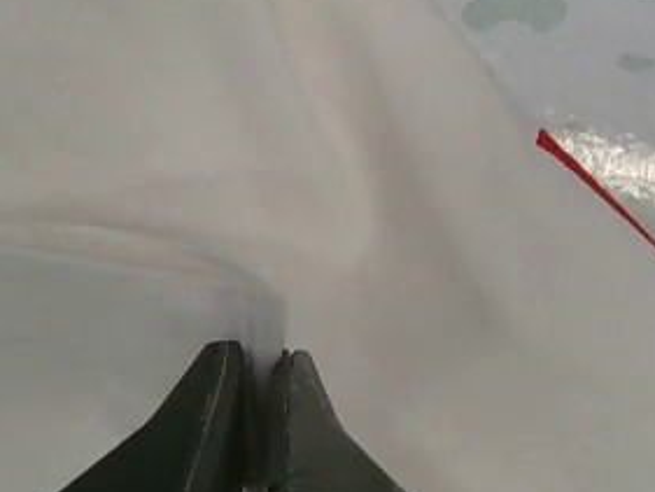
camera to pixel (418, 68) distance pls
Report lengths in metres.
Its depth is about 0.182 metres.
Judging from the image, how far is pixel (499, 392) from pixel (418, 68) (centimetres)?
roughly 6.9 centimetres
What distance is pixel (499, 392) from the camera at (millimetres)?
Depth: 191 millimetres.
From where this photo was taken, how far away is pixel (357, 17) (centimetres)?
Roughly 18.0 centimetres.
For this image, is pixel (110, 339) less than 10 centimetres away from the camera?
no
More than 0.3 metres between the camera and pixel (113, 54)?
no
